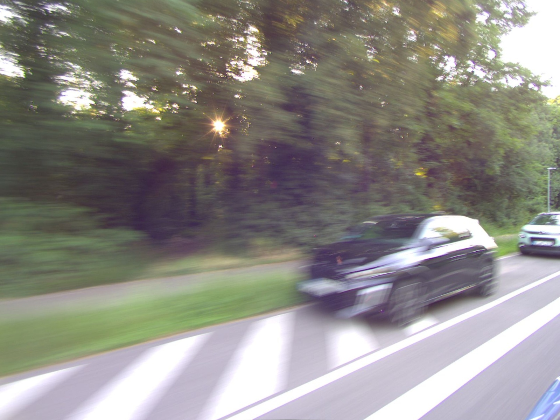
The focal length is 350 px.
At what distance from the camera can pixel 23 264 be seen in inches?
279

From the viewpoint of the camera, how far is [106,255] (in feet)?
27.3

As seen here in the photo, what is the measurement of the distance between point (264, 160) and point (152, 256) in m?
4.58

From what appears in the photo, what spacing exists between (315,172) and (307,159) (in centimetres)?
56

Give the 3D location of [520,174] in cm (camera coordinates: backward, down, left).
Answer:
(-2418, -244, -1711)

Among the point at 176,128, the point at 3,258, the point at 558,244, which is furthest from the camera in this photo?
the point at 176,128

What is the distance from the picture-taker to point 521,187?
81.3 ft

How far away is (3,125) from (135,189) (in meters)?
7.18

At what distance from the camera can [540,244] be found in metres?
11.1

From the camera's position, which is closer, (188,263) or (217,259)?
(188,263)

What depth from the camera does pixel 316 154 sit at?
11.3m

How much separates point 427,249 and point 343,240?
143 centimetres

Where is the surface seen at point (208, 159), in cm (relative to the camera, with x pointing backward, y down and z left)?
(-1966, -272, 403)

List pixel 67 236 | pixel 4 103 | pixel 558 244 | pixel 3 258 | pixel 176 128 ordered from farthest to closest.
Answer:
pixel 176 128 → pixel 558 244 → pixel 67 236 → pixel 4 103 → pixel 3 258

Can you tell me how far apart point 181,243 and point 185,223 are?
6.97 metres

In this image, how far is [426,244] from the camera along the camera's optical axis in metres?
5.00

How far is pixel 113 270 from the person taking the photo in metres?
7.86

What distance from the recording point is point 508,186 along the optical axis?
27619 mm

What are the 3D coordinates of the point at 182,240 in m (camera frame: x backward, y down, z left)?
(-17.89, 1.52, 4.97)

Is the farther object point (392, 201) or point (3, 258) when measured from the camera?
point (392, 201)

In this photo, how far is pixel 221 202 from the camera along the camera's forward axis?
1341 cm

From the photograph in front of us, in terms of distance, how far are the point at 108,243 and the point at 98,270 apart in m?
1.84

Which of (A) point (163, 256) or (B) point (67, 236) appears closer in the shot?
(B) point (67, 236)
